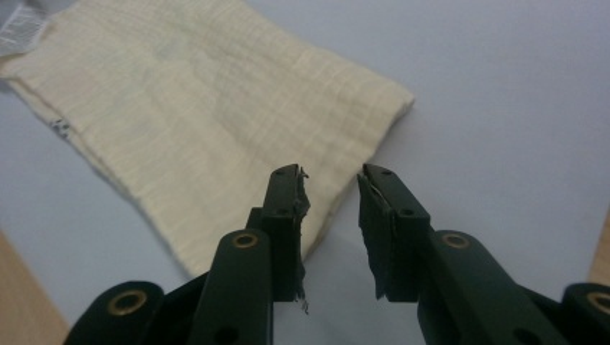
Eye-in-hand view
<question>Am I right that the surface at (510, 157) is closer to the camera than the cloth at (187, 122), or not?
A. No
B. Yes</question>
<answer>B. Yes</answer>
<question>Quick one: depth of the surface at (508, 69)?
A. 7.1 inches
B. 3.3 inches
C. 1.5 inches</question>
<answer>A. 7.1 inches</answer>
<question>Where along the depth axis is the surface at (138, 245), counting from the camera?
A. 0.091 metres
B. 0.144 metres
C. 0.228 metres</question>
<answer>B. 0.144 metres</answer>
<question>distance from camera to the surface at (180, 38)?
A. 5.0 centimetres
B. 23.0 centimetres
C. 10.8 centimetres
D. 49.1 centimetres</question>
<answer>B. 23.0 centimetres</answer>
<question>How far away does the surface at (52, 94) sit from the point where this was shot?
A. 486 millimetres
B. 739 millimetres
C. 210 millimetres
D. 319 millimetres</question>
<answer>C. 210 millimetres</answer>
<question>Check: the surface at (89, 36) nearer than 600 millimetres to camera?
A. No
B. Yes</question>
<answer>B. Yes</answer>
